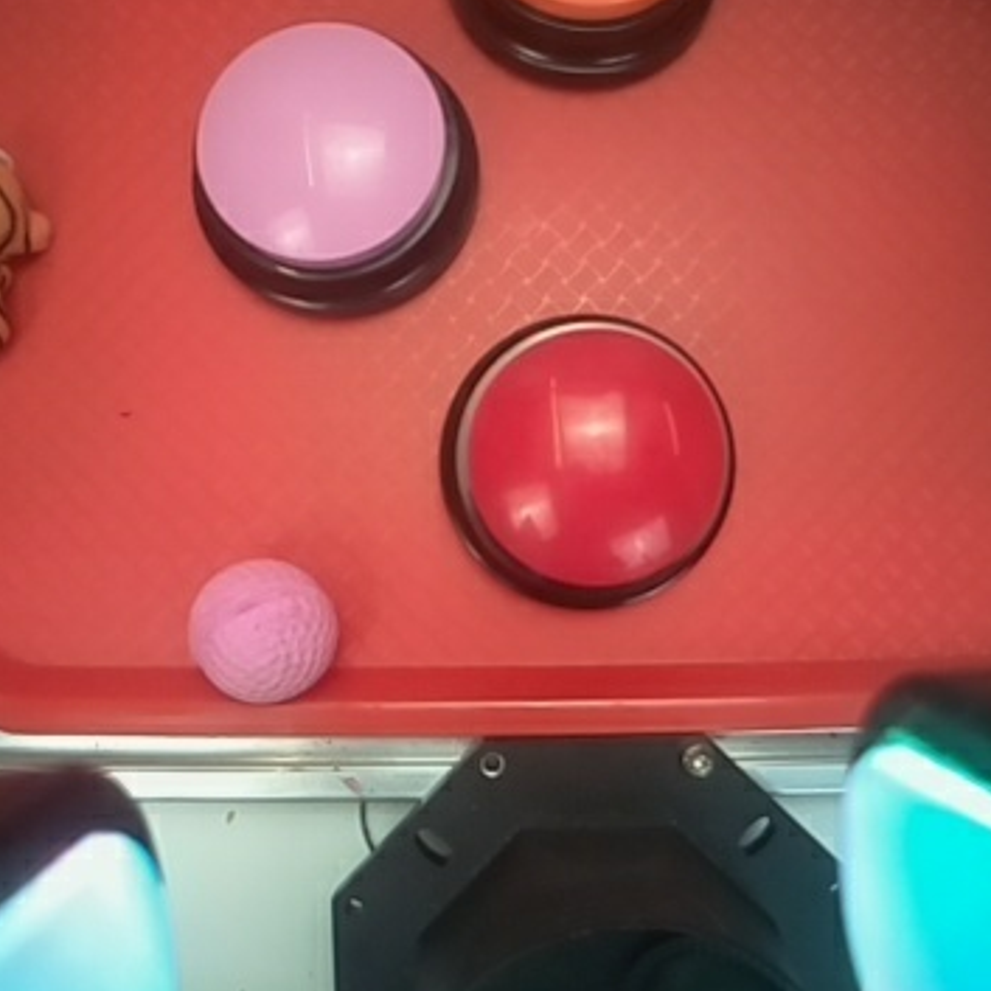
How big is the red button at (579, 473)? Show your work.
Actual size ~ 7.9 cm
Endpoints: (489, 564), (691, 362)
Apparent size = sqrt((691 - 489)**2 + (564 - 362)**2) = 286 px
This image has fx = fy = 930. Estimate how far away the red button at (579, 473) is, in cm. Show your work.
Depth = focal length * actual size / apparent size = 930 * 7.9 / 286 = 25.7 cm
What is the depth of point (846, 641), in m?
0.283
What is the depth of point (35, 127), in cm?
28.4
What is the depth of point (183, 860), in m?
0.275
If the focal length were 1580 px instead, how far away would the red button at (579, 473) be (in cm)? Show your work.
Depth = focal length * actual size / apparent size = 1580 * 7.9 / 286 = 43.6 cm
